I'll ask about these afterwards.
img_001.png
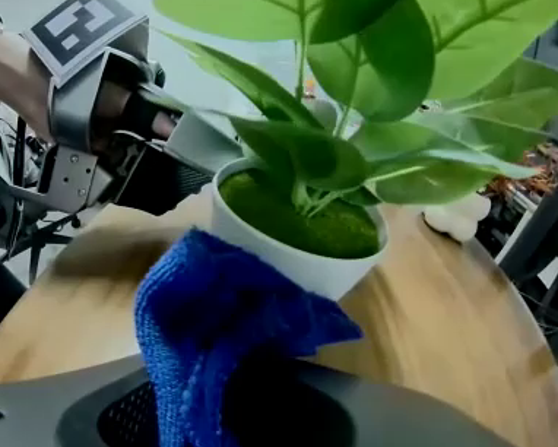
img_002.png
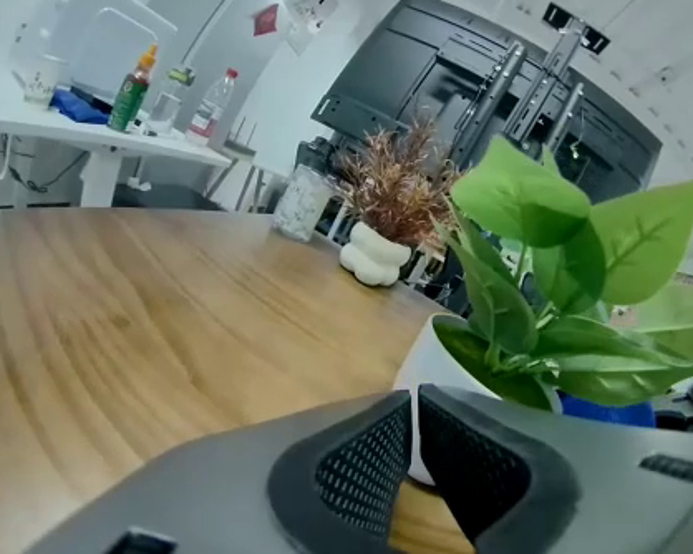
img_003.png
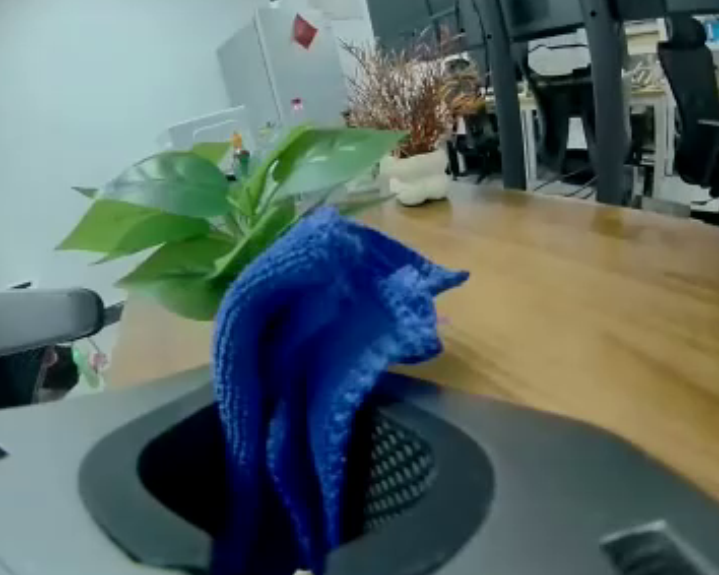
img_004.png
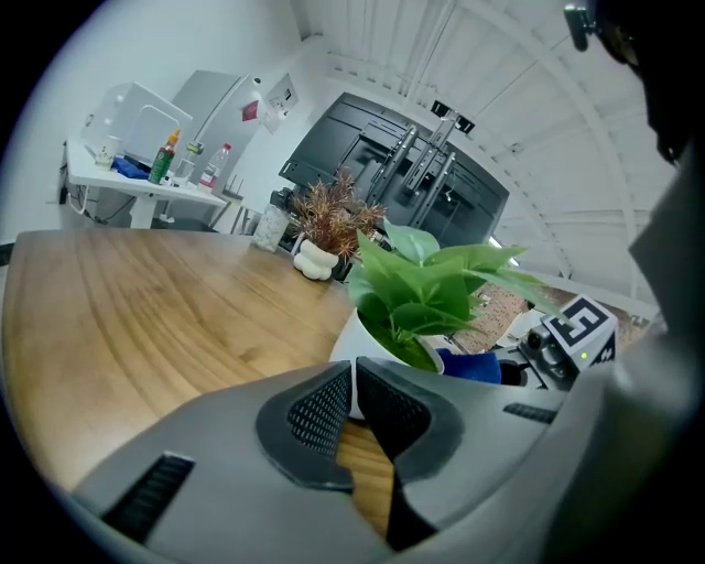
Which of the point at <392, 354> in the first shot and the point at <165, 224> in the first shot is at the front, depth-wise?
the point at <392, 354> in the first shot

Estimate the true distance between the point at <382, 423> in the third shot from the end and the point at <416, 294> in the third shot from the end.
43.2 cm

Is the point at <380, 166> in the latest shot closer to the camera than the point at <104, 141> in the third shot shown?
yes

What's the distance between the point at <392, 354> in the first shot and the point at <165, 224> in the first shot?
24.0 cm

